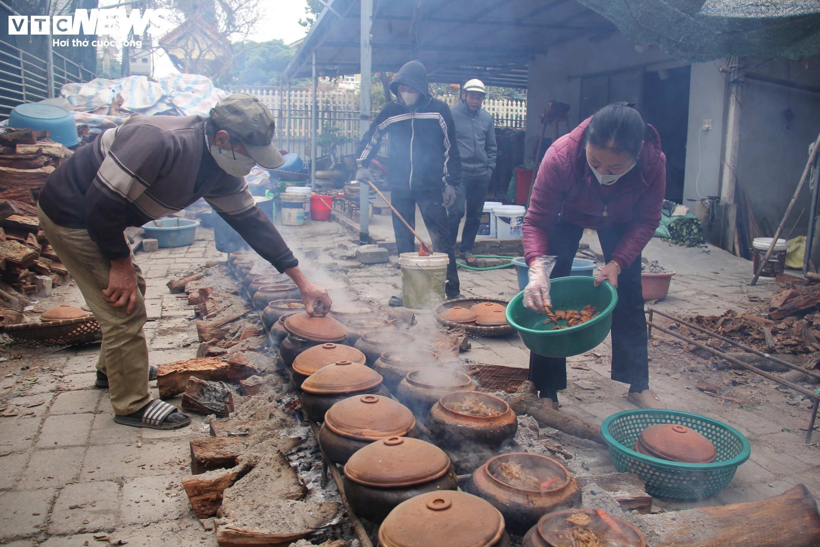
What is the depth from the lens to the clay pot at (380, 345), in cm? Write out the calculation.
Opposite edges: (365, 364), (412, 335)
True size across the view ≈ 33.4 cm
Size in pixels = sqrt((412 - 365)^2 + (364 - 335)^2) = 55 px
Focal length ≈ 540 px
Distance from the camera = focal length * true size / size in pixels = 540 * 33.4 / 55 = 327.9 cm
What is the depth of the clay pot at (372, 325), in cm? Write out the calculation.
Opposite edges: (348, 340), (392, 323)
True size across the view ≈ 32.7 cm
Size in pixels = sqrt((392 - 348)^2 + (340 - 323)^2) = 47 px
Distance from the camera = focal length * true size / size in pixels = 540 * 32.7 / 47 = 375.7 cm
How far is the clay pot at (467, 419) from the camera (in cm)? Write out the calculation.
Opposite edges: (428, 419), (516, 419)
True size across the view ≈ 37.6 cm
Size in pixels = 516 - 428 = 88 px
Distance from the camera = focal length * true size / size in pixels = 540 * 37.6 / 88 = 230.7 cm
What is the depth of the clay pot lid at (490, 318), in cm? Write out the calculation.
Opposite edges: (476, 319), (505, 318)
True size across the view ≈ 26.1 cm
Size in pixels = sqrt((505 - 476)^2 + (319 - 318)^2) = 29 px
Distance from the camera = focal length * true size / size in pixels = 540 * 26.1 / 29 = 486.0 cm
